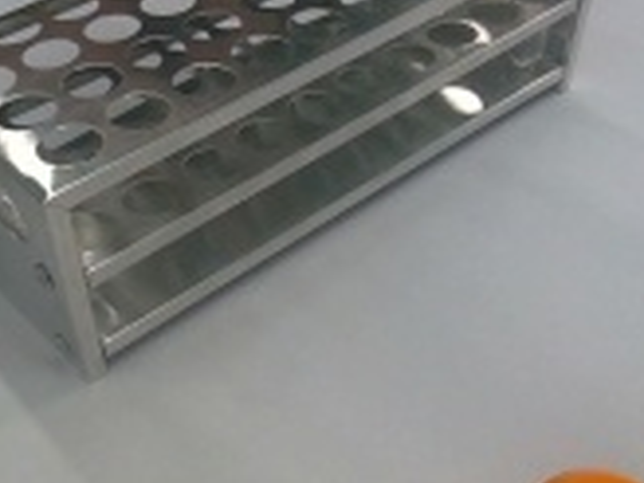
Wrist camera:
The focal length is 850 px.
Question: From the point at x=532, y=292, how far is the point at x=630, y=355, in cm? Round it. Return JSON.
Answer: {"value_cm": 4}

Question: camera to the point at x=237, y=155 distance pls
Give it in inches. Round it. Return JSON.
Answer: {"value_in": 11}

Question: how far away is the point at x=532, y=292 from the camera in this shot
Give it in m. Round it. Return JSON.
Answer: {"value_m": 0.29}

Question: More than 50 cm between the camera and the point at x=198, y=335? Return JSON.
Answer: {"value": false}

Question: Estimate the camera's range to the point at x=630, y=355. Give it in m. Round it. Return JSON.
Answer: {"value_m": 0.27}

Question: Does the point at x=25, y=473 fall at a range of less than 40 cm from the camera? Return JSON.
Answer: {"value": true}

